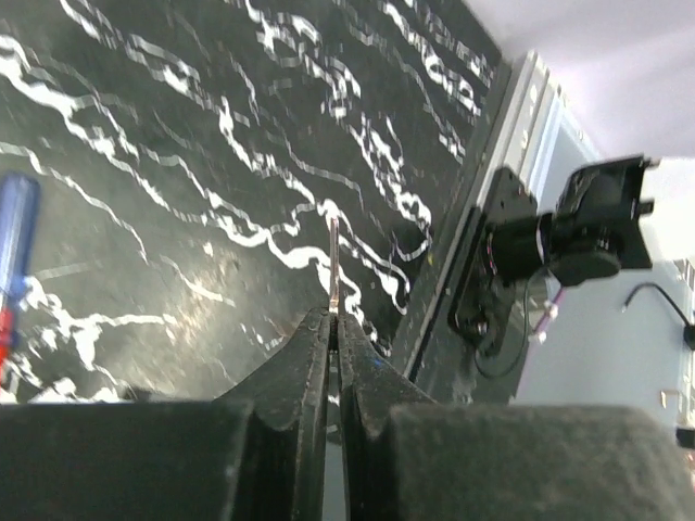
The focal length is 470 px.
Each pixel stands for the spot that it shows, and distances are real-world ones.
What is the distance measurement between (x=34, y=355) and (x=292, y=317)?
0.495ft

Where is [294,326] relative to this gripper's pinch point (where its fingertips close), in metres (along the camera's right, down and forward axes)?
(-0.031, 0.026, 0.172)

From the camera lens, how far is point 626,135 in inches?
25.15

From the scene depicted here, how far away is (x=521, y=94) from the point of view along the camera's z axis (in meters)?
0.564

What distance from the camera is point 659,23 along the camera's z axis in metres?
0.514

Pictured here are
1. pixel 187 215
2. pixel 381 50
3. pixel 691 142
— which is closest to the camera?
pixel 187 215

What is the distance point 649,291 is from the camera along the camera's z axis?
0.702 metres

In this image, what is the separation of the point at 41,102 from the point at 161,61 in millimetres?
77

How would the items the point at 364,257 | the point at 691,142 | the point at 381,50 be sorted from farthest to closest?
the point at 691,142 > the point at 381,50 > the point at 364,257

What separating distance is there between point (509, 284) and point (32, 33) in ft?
1.362

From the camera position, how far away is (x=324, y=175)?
0.358 metres

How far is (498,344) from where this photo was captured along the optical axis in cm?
44.5

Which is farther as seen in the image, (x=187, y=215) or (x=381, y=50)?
(x=381, y=50)

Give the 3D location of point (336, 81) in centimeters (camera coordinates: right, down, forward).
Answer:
(-0.9, -14.5, 38.2)

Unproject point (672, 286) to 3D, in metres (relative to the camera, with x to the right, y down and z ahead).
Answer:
(0.527, 0.041, 0.762)

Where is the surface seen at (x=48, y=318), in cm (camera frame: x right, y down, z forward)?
(-15.1, 2.9, 23.3)

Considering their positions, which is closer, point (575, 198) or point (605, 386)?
point (575, 198)

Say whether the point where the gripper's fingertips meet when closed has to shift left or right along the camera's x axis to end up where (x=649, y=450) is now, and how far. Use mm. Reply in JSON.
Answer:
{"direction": "right", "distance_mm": 26}

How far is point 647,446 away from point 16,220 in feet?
0.855

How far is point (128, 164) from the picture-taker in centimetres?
27.0

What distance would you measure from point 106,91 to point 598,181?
1.177ft

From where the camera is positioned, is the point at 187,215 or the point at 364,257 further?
the point at 364,257

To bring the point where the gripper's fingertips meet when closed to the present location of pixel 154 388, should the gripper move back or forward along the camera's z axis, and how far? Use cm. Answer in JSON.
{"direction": "forward", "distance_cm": 10.9}

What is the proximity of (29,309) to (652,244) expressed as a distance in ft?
1.306

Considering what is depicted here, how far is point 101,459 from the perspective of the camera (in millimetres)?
31

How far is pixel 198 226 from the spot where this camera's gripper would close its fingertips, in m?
0.171

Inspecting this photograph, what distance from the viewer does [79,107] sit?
0.258 m
